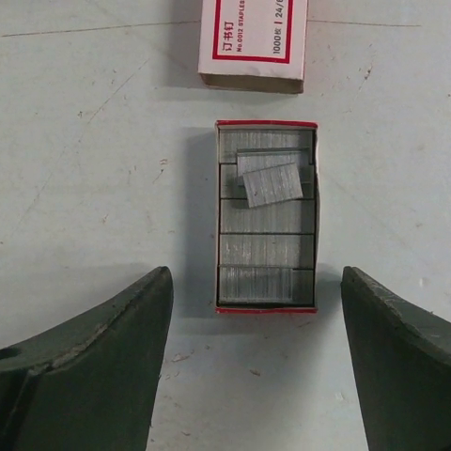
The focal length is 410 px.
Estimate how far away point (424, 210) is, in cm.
15.4
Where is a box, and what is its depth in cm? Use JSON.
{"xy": [251, 30], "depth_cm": 14.0}
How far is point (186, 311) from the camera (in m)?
0.153
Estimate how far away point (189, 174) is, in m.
0.154
